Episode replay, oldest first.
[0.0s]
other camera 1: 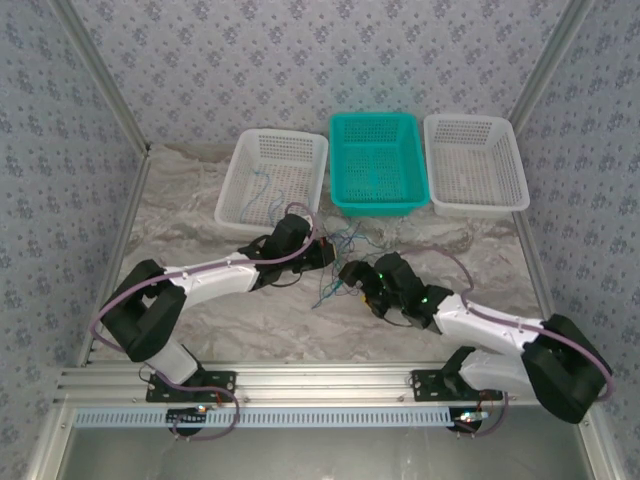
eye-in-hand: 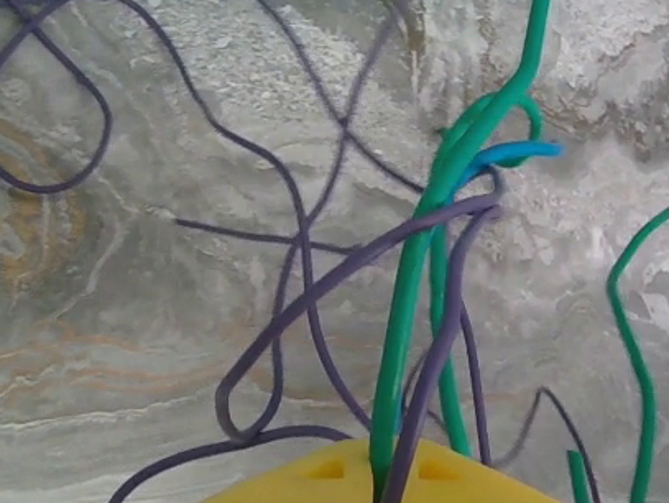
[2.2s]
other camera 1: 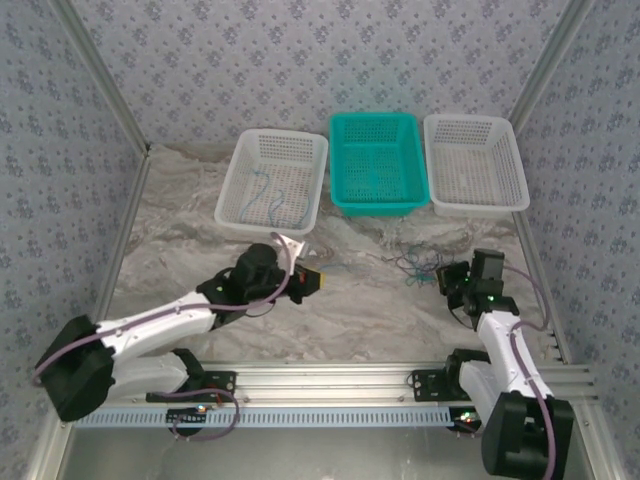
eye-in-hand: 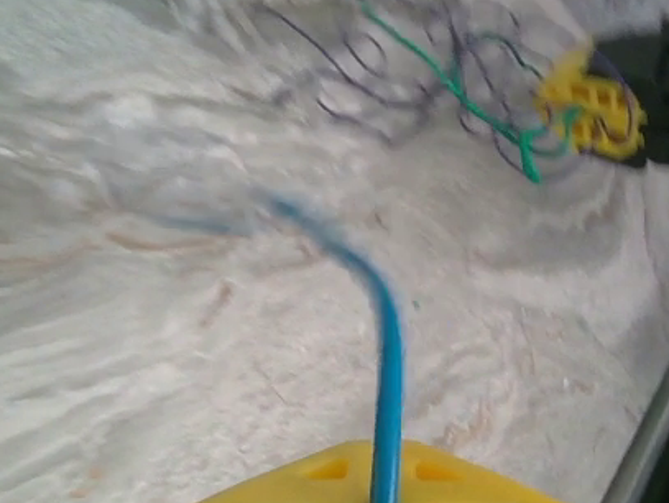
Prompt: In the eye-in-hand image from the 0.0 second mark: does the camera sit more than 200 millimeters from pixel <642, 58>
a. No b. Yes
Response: b. Yes

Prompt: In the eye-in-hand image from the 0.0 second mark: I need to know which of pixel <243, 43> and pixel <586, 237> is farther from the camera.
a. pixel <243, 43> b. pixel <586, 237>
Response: b. pixel <586, 237>

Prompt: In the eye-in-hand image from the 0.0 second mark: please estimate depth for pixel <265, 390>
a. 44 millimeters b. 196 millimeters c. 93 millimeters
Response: b. 196 millimeters

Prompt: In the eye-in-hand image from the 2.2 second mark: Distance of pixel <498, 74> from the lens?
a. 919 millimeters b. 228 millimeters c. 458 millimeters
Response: c. 458 millimeters

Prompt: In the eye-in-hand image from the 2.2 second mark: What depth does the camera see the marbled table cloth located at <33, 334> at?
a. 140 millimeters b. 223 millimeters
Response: b. 223 millimeters

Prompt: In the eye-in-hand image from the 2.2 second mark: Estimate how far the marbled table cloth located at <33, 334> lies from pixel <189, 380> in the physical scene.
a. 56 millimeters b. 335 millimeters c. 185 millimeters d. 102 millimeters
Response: a. 56 millimeters

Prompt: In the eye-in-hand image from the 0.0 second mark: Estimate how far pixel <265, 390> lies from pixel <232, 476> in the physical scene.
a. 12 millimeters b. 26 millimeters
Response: b. 26 millimeters

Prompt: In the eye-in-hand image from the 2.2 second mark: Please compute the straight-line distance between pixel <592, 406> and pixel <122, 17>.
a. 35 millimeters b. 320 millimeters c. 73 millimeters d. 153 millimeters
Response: b. 320 millimeters

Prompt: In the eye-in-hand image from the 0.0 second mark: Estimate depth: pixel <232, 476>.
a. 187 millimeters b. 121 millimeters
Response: a. 187 millimeters

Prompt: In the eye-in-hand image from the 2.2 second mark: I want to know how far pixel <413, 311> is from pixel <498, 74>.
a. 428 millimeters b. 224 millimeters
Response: b. 224 millimeters

